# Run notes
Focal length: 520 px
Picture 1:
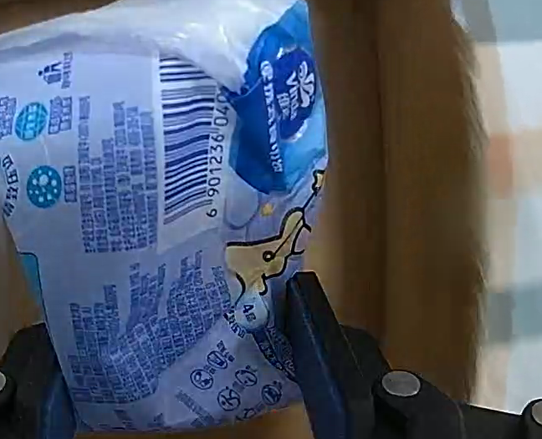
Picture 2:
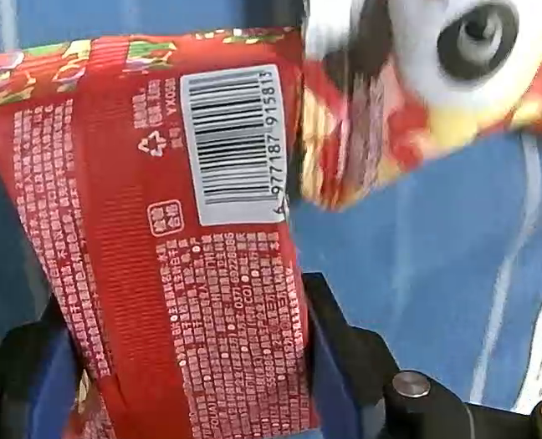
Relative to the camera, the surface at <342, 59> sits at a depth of 9.3 cm.
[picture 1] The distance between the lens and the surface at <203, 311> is 10.2 cm.
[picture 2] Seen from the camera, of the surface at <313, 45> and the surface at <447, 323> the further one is the surface at <447, 323>.
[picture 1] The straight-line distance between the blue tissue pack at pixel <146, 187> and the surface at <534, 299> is 21.1 cm.
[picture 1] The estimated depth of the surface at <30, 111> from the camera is 7.4 cm.
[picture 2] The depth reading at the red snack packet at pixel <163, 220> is 8.4 cm.
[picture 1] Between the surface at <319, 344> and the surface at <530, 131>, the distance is 18.2 cm.
